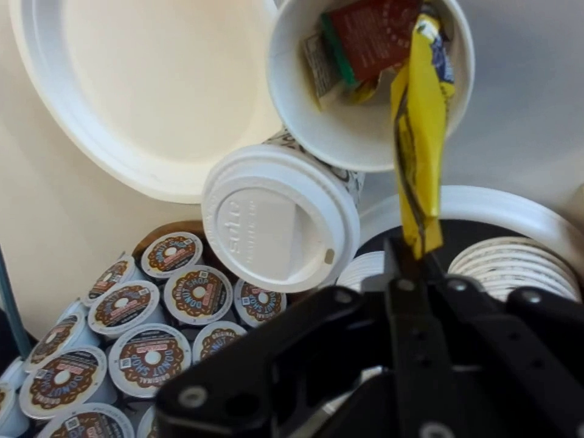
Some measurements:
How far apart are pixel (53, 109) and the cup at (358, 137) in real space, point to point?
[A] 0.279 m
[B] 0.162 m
A

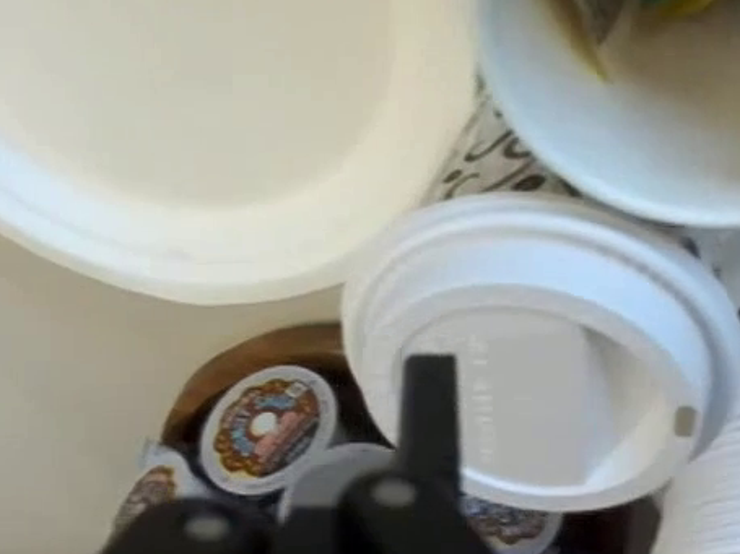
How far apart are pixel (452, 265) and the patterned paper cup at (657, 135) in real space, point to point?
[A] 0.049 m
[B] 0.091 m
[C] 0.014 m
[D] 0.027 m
A

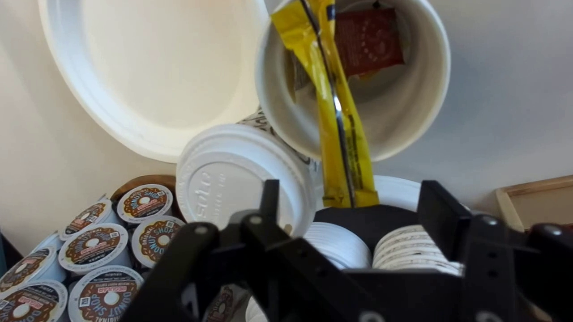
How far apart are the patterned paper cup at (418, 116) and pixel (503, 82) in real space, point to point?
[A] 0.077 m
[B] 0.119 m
B

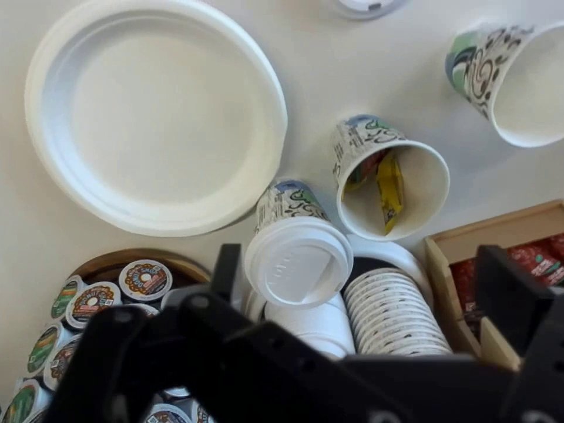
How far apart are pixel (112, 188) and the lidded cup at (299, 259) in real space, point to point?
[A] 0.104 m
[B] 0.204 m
B

